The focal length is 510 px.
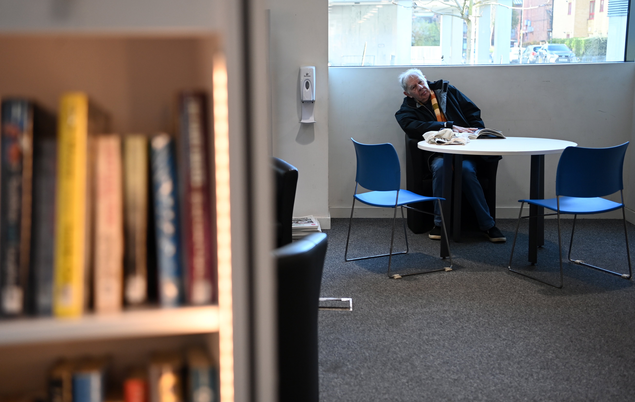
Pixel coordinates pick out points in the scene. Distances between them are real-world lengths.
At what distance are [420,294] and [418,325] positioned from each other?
442 millimetres

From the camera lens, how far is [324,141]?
4637 mm

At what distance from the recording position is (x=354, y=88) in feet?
16.6

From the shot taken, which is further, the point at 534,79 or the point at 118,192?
the point at 534,79

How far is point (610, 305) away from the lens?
9.34ft

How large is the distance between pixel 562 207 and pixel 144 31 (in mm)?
3002

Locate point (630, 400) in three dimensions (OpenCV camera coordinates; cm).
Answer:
(118, 75, 193)

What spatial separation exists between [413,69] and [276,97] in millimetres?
1284

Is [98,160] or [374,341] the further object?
[374,341]

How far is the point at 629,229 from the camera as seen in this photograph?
4.57 metres

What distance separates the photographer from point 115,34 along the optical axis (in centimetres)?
64

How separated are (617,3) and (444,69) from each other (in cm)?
176

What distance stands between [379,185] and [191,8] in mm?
2822

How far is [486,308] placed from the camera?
2828 millimetres

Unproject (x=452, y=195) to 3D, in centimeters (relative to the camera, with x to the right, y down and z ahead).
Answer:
(112, -4, 428)

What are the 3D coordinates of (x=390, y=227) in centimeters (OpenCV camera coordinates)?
(67, 24, 477)

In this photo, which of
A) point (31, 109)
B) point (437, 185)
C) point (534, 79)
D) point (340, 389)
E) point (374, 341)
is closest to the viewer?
point (31, 109)

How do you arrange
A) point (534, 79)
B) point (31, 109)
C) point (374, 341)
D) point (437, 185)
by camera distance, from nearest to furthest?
point (31, 109) < point (374, 341) < point (437, 185) < point (534, 79)

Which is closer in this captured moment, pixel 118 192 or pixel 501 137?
pixel 118 192

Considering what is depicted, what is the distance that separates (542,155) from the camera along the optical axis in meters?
3.47

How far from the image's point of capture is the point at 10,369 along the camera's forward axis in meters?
0.88

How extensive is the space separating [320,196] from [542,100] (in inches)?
93.0

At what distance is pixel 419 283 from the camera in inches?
127
